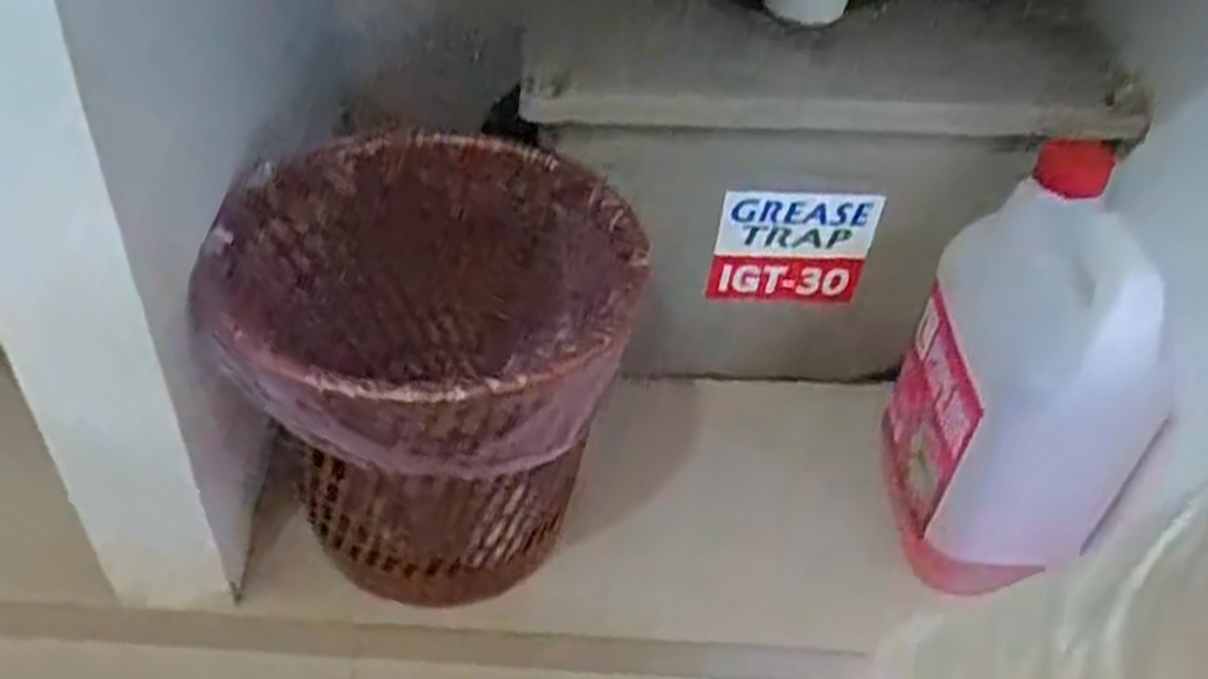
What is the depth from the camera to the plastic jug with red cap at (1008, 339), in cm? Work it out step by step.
Opposite edges: (1109, 145), (945, 592)
Real span across the view ≈ 31.9 cm
Span in the image = √((1109 − 945)² + (592 − 145)²) = 476 px
Focal length ≈ 1080 px
Distance from the camera = focal length × real span / span in the image = 1080 × 31.9 / 476 = 72.4 cm
